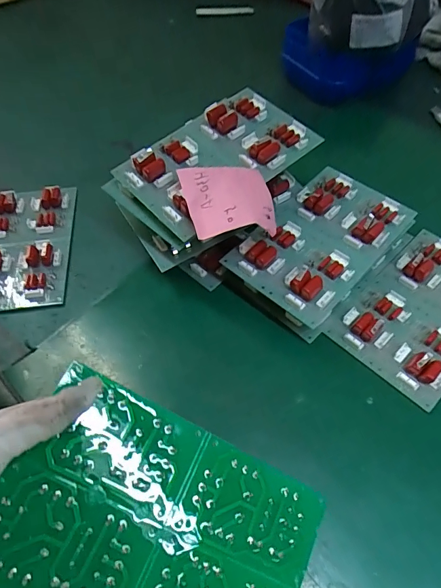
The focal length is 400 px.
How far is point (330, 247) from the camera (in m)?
0.407
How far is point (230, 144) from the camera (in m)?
0.397
